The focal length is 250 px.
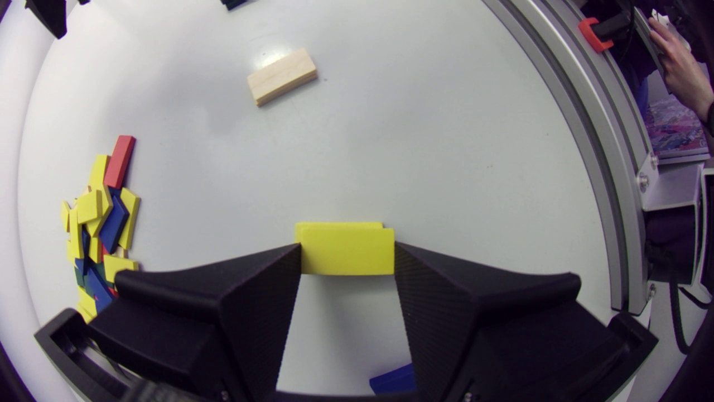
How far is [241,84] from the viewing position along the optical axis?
0.14 meters

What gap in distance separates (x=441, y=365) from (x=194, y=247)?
142 mm

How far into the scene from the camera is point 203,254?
130 millimetres

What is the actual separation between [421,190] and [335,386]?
126 millimetres

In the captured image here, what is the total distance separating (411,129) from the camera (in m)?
0.13

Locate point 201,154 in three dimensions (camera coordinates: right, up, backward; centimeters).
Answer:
(-9.0, 1.7, -13.9)

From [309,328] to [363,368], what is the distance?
4.0 cm

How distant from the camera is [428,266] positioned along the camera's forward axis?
0.09 meters

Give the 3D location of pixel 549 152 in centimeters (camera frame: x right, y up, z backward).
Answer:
(13.5, 2.0, -12.7)

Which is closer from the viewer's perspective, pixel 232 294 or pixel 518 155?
pixel 232 294

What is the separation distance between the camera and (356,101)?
0.14 metres

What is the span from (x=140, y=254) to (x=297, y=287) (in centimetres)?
12.0

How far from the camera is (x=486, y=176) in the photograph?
0.420 feet

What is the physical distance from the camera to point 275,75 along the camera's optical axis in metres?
0.13

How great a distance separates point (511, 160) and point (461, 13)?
0.379 ft

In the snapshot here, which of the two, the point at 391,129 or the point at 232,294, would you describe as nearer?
the point at 232,294

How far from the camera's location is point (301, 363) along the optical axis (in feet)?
0.39

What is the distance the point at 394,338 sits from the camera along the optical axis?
0.388 ft

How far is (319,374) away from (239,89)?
181mm

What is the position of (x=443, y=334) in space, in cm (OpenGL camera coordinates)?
(3.1, -4.8, -6.5)
